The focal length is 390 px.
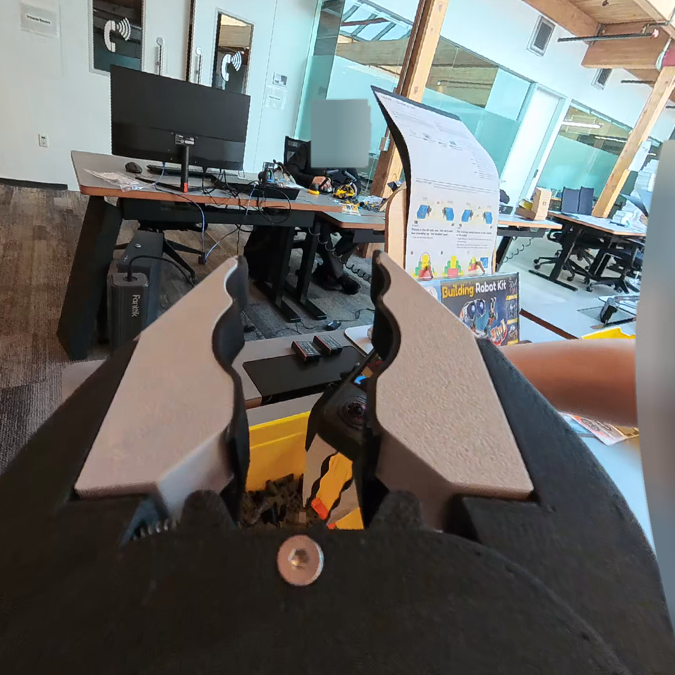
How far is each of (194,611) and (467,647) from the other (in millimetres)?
31

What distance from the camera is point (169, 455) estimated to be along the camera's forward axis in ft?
0.224

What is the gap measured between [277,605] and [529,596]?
0.100 ft

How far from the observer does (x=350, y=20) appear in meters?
3.871

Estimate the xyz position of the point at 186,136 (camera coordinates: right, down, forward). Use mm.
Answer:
(-635, -845, 1463)

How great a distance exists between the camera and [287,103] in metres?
4.432

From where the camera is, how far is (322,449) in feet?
1.223

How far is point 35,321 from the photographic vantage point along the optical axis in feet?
5.798

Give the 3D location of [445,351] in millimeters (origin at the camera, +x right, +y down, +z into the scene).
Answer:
(24, 2, 92)

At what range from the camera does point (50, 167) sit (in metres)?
3.418

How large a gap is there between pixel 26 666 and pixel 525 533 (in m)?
0.064

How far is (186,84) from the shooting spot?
54.33 inches

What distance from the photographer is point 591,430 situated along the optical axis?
78.0 cm

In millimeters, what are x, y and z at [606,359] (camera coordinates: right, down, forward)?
(253, 15, 391)

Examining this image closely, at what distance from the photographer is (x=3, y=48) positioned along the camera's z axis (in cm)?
279.7

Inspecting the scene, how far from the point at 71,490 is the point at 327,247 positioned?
2730 mm
